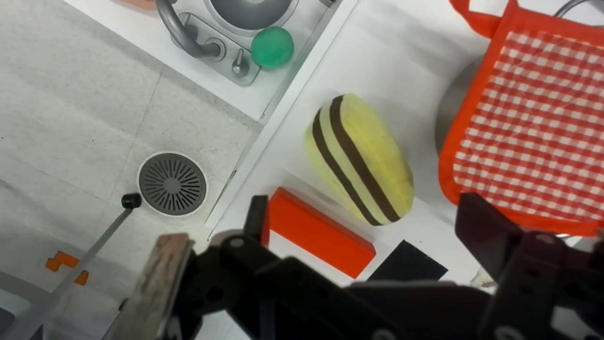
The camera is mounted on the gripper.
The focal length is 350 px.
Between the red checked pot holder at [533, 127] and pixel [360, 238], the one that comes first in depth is the red checked pot holder at [533, 127].
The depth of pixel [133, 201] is 121.0 centimeters.
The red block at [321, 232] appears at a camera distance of 27.0 centimeters.
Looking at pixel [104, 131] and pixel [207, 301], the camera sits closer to pixel [207, 301].
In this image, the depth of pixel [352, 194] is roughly 22.3 centimeters.
